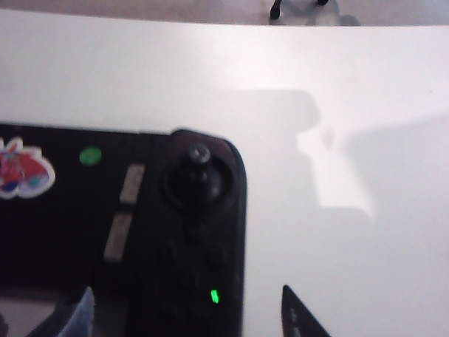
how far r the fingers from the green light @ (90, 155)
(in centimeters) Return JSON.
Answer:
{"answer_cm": 8.9}
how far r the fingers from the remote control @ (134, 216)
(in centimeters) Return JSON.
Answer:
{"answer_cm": 4.7}
